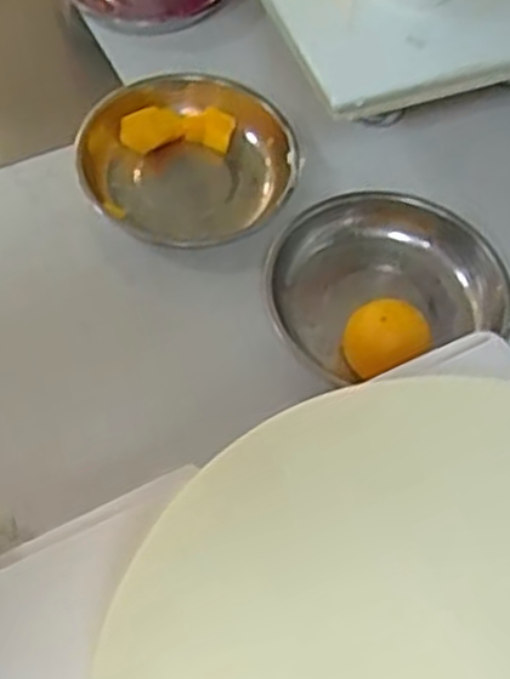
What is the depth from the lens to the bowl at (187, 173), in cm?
78.3
